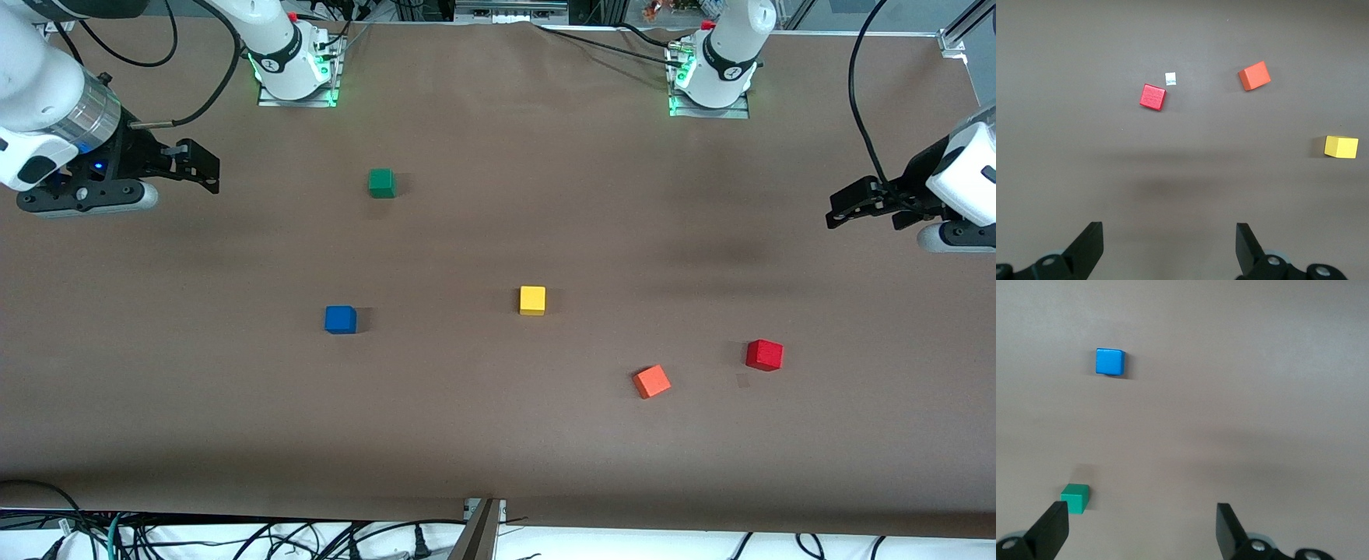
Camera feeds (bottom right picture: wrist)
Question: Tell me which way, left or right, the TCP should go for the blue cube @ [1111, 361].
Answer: left

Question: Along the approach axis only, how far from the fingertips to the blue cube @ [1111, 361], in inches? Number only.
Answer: 13.9

